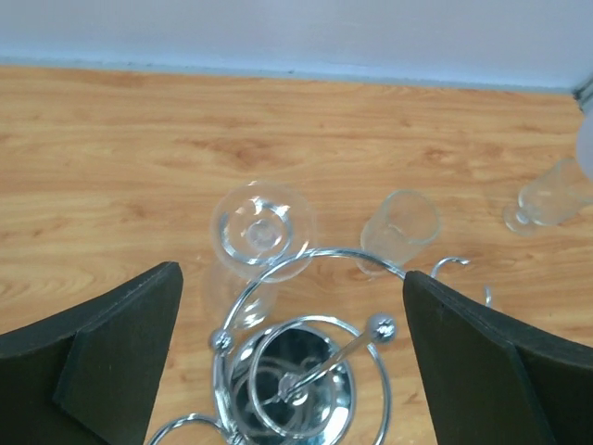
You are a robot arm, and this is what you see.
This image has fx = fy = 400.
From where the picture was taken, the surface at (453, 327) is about 4.0in away.
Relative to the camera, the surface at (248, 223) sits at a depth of 10.0in.
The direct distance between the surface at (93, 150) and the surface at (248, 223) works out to 14.6in.
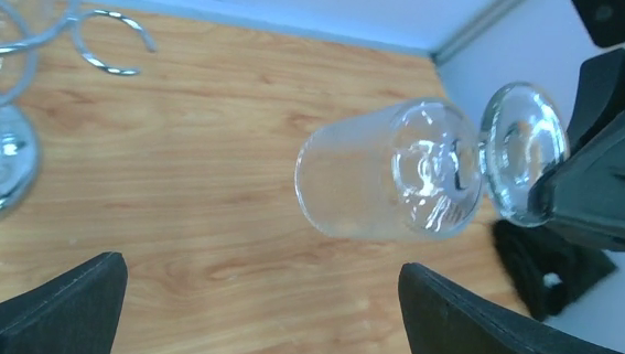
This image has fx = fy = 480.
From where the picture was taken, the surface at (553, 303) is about 29.3in away.
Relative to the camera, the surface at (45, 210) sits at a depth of 16.4in.
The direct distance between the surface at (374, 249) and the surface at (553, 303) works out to 12.5in.
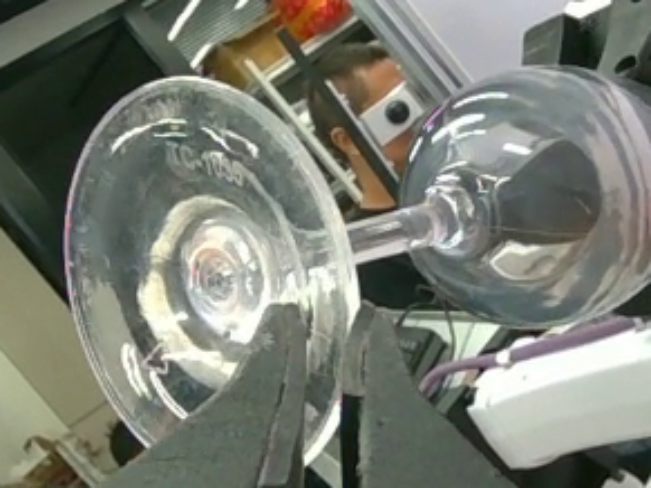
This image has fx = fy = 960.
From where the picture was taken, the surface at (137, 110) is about 6.2in away.
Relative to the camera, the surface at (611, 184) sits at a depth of 8.7in.
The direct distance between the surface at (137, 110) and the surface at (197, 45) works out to 182.1in.
